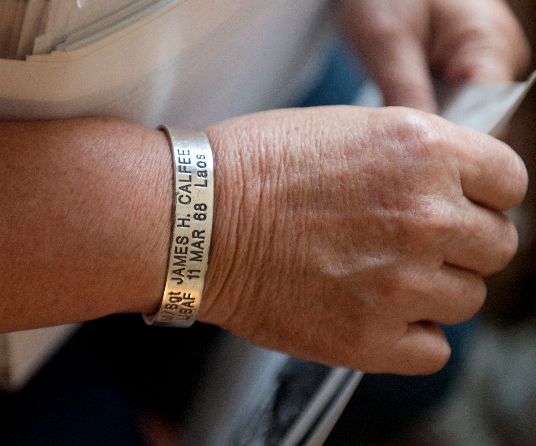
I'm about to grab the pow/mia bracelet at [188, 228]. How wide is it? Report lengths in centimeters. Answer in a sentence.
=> Measured across, the pow/mia bracelet at [188, 228] comes to 1.2 cm.
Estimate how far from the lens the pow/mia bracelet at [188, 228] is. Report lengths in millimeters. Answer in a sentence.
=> The z-distance from the camera to the pow/mia bracelet at [188, 228] is 229 mm.
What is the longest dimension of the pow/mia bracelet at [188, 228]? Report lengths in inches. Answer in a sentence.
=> From one end to the other, the pow/mia bracelet at [188, 228] is roughly 2.5 in.
